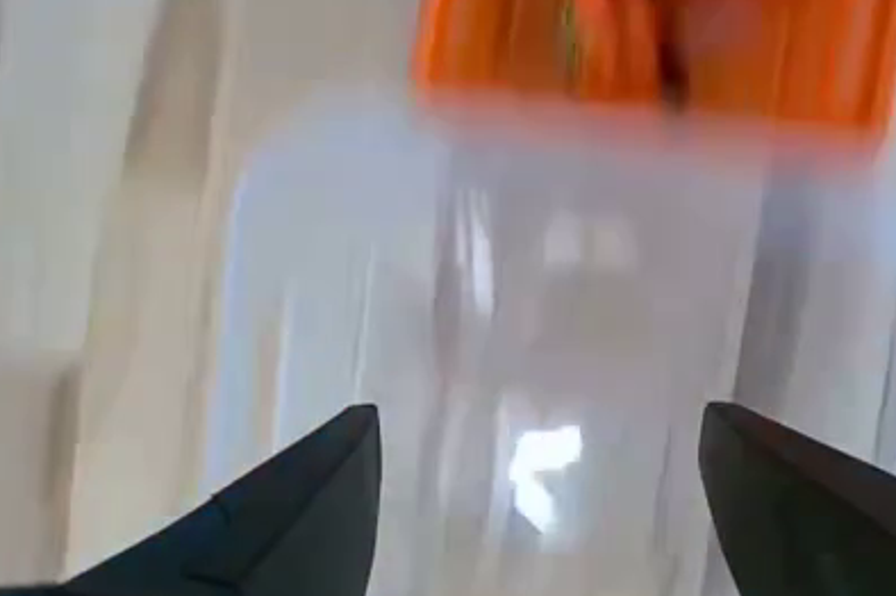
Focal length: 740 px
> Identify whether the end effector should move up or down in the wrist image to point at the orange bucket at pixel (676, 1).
up
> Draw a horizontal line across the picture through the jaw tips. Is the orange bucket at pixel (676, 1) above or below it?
above
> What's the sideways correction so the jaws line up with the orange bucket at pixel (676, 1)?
right by 4.1 cm
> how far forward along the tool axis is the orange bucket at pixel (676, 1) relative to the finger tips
12.4 cm
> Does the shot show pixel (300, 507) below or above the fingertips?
below
